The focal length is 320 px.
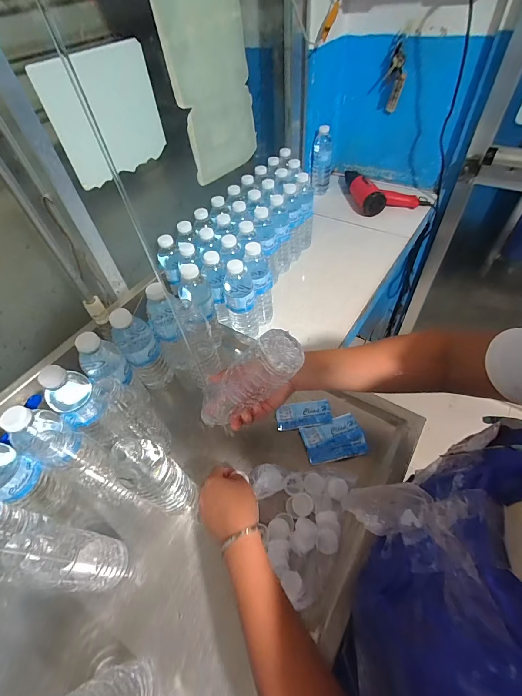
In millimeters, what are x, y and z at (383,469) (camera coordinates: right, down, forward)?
(207, 205, 534)

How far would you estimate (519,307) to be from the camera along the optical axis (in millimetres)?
1775

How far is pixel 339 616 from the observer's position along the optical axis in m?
0.411

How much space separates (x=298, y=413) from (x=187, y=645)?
0.355m

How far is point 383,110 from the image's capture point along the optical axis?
99.2 cm

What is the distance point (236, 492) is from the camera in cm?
40.2

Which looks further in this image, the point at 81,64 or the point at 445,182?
the point at 445,182

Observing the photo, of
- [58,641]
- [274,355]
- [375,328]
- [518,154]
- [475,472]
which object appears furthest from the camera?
[375,328]

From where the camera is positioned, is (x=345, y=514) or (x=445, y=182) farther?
(x=445, y=182)

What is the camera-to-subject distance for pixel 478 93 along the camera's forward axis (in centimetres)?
85.5

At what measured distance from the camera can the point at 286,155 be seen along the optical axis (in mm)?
900

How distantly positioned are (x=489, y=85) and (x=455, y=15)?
0.614 feet

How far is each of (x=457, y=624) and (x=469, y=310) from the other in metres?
2.070

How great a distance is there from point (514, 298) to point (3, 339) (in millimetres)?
2397

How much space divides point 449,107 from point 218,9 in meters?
0.704

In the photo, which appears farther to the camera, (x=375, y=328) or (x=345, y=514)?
(x=375, y=328)

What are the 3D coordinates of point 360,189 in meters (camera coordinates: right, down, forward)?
(0.330, -0.526, 1.046)

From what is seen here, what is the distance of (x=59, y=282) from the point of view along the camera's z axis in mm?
617

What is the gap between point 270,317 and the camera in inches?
30.92

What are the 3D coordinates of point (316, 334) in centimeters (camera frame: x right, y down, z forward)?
(13.6, -3.4, 77.3)

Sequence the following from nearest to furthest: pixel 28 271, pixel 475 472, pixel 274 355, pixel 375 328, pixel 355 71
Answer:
1. pixel 475 472
2. pixel 274 355
3. pixel 28 271
4. pixel 355 71
5. pixel 375 328

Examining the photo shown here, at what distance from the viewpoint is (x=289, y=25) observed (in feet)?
2.433

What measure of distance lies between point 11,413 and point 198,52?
0.728 meters
